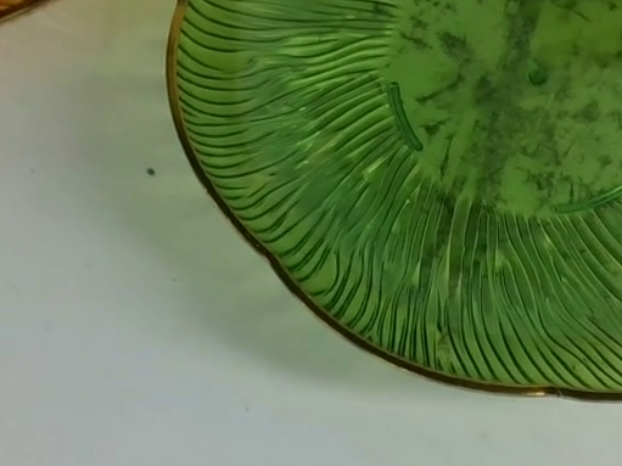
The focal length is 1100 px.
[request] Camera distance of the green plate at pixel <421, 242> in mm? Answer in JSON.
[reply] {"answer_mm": 370}
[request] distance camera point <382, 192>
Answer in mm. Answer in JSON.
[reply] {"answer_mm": 378}
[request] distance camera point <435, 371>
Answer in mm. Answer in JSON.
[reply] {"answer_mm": 319}
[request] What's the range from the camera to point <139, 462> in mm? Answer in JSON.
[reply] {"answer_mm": 353}
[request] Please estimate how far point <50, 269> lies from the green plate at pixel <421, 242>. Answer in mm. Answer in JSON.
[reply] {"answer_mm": 126}
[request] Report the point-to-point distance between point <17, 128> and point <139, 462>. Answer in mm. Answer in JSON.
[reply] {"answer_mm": 127}
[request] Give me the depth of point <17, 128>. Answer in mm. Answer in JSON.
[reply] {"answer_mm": 397}
